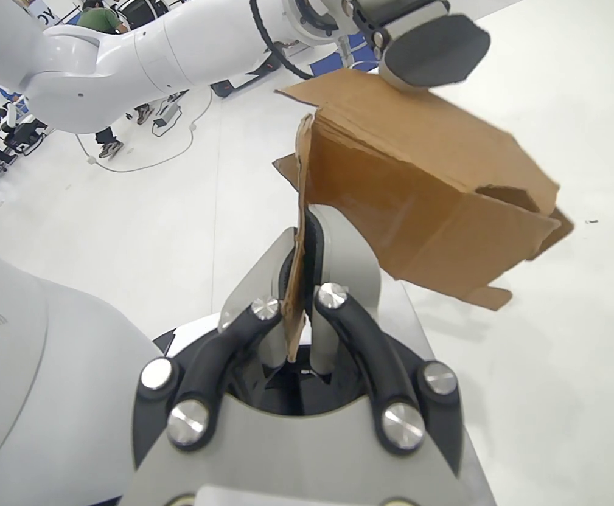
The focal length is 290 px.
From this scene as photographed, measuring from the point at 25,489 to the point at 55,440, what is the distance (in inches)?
1.30

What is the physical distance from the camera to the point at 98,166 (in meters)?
2.395

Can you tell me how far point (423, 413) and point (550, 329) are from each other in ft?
0.961

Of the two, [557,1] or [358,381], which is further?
[557,1]

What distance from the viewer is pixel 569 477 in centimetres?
22.9

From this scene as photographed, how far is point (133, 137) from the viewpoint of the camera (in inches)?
94.63

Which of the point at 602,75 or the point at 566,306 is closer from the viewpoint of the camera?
the point at 566,306

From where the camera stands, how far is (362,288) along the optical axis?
98mm

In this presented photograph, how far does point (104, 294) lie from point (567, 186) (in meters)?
1.784

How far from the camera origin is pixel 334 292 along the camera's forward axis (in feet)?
0.289

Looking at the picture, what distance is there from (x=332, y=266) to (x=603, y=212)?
375 mm

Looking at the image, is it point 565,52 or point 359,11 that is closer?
point 359,11

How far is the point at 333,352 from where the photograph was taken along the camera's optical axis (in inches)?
3.45

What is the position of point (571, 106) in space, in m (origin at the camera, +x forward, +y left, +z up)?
(0.384, -0.363, 0.199)

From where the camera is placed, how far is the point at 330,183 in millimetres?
146

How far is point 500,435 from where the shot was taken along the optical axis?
25.7 centimetres

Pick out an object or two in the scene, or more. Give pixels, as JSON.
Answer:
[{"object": "carton", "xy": [441, 192]}]

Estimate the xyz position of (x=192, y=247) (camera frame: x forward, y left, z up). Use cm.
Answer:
(139.2, 54.1, 2.8)
